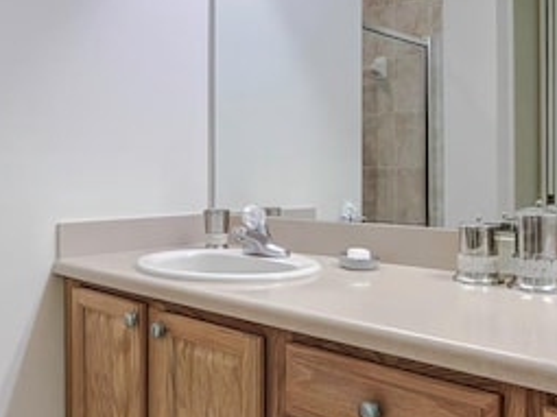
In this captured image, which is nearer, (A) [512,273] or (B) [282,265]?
(A) [512,273]

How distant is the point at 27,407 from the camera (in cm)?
162

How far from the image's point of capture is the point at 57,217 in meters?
1.65

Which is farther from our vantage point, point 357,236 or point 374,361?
point 357,236

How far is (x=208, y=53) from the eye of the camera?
204cm

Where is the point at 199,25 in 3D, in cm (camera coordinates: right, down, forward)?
(-26, -61, 201)

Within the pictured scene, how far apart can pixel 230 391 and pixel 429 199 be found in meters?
0.70

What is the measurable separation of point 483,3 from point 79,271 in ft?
3.91

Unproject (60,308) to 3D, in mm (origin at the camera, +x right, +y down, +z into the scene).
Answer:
(-597, 270, 1677)

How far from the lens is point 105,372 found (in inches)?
59.5

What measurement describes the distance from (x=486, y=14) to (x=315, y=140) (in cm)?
63

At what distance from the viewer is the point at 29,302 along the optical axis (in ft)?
5.27

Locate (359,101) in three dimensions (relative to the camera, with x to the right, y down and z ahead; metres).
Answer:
(0.23, -0.31, 1.74)

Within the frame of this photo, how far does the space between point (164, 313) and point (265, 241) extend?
1.46 feet

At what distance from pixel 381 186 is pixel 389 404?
2.64 ft

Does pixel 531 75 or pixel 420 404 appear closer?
pixel 420 404

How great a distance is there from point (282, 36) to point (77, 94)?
686 mm

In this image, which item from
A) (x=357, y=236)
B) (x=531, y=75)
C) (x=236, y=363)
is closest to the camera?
(x=236, y=363)

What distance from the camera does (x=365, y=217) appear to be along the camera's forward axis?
1.70 metres

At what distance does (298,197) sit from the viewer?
6.25 ft

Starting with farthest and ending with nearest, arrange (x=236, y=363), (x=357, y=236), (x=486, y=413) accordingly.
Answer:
1. (x=357, y=236)
2. (x=236, y=363)
3. (x=486, y=413)

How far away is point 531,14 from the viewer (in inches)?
55.9

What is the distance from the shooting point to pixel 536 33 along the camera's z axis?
4.67 feet
